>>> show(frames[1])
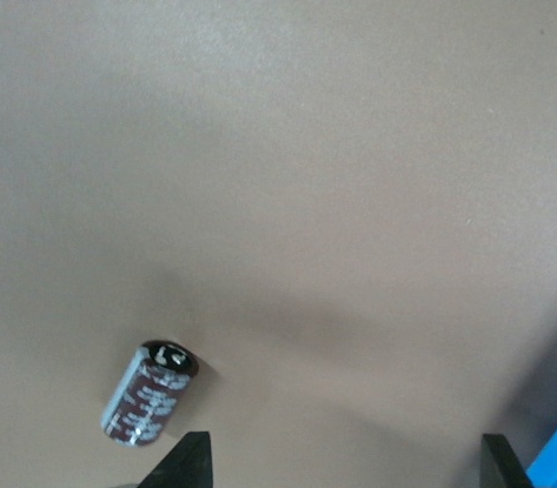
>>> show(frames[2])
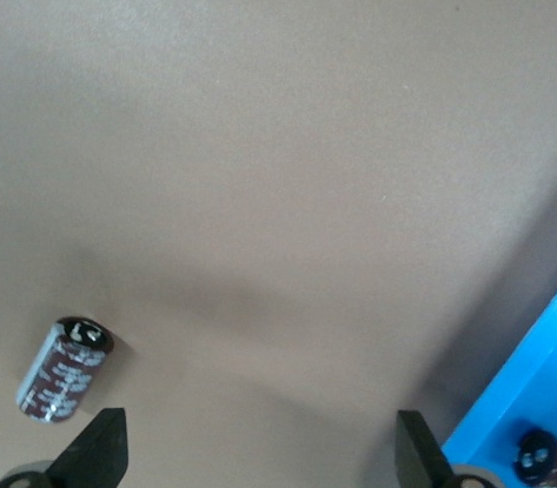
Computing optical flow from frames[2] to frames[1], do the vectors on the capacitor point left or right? right
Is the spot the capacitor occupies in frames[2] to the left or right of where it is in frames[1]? left
